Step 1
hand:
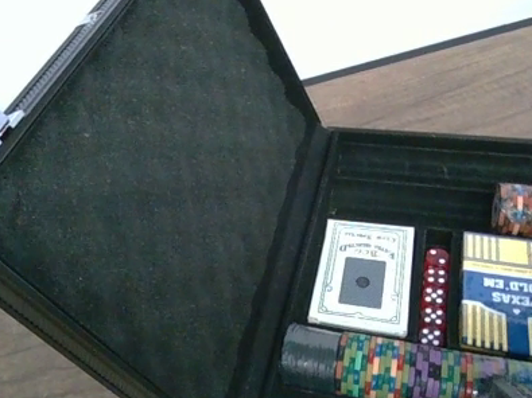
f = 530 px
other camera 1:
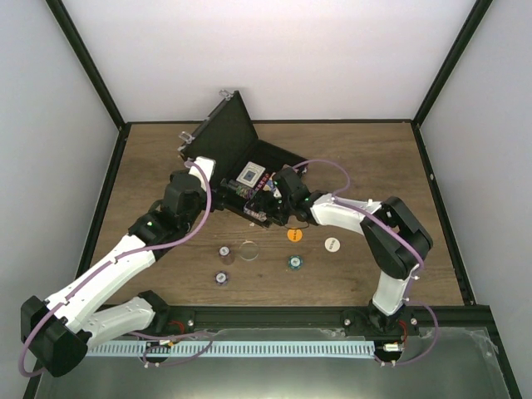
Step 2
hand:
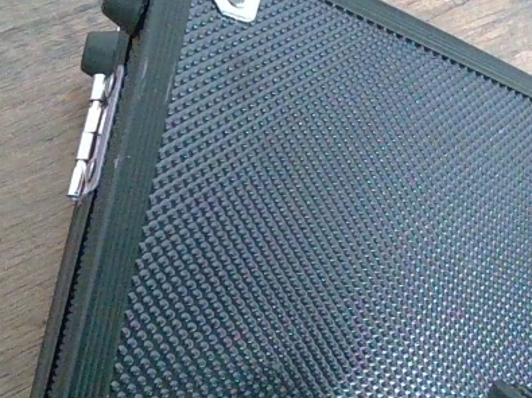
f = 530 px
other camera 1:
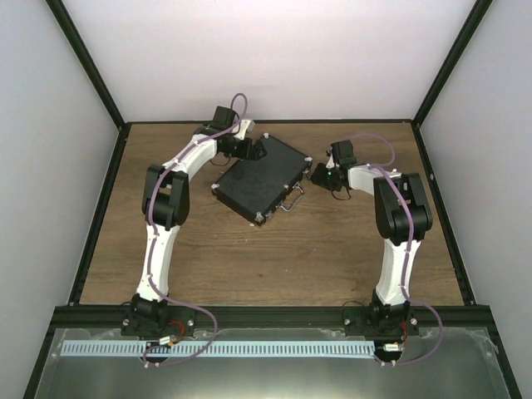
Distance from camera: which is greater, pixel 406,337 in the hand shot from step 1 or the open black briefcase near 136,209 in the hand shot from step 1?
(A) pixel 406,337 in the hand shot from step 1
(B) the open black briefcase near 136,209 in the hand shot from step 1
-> A
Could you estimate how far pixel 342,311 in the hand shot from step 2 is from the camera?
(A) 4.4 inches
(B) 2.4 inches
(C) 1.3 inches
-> A
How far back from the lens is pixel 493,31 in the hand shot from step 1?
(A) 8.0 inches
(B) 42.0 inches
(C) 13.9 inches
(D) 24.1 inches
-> D
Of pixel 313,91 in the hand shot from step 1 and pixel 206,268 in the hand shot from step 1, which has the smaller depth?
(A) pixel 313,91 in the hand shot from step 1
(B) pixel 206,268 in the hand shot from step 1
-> B
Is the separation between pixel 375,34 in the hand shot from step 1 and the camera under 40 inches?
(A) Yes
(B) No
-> A
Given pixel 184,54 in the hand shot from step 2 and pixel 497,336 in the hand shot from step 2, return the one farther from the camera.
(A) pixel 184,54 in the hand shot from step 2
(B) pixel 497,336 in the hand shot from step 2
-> B
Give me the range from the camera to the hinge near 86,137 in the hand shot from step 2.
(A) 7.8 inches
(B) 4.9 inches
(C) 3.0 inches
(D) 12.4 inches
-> B
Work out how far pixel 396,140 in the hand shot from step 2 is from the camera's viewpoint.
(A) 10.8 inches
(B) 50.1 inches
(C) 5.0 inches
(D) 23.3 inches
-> C
